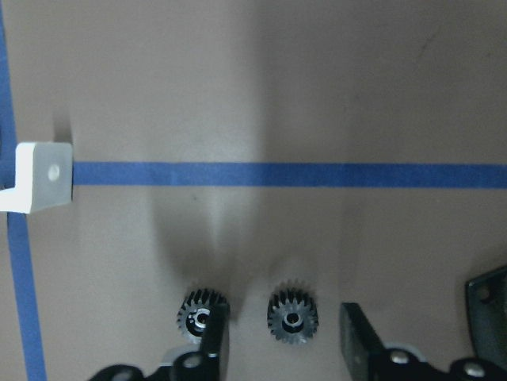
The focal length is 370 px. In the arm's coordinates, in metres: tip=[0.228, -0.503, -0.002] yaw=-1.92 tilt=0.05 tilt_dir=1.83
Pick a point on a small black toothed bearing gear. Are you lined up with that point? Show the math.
Small black toothed bearing gear: pixel (293, 317)
Where the gripper would land: (284, 323)
Error right in the picture ≈ 0.004 m
Error up in the picture ≈ 0.004 m
Picture right, in the arm's axes = (cos(yaw), sin(yaw)) = (cos(-1.92), sin(-1.92)) = (-0.342, -0.940)
Picture up, in the arm's axes = (-sin(yaw), cos(yaw)) = (0.940, -0.342)
Move = error right × picture right + error up × picture up = 0.004 × (-0.342, -0.940) + 0.004 × (0.940, -0.342) = (0.002, -0.005) m
Goal = tip + move = (0.228, -0.503) + (0.002, -0.005) = (0.230, -0.508) m
Distance to move = √(0.002² + (-0.005)²) = 0.005 m
Lined up (within 0.02 m)? 0.005 < 0.02, so yes
